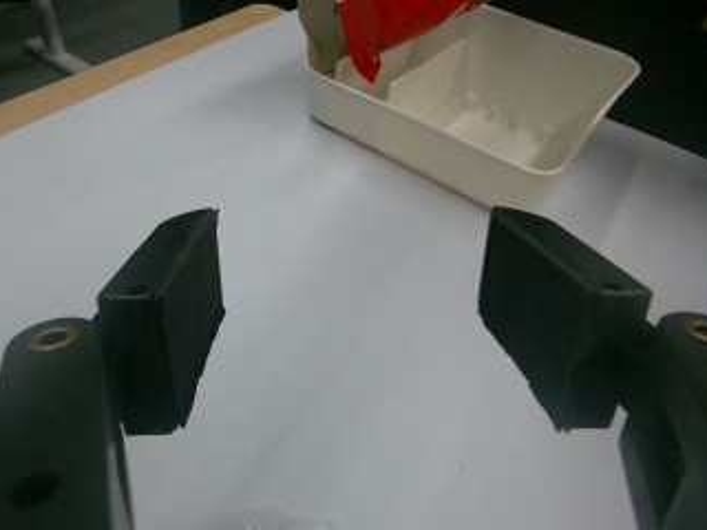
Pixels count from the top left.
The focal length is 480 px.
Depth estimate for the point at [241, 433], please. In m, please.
0.236 m.

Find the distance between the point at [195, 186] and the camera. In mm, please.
351 mm.

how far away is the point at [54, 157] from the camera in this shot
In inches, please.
13.7 in.

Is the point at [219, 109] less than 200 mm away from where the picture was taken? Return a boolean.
False

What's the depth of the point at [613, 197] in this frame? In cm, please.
41.9 cm.

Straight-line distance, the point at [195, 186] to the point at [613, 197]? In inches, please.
13.5 in.

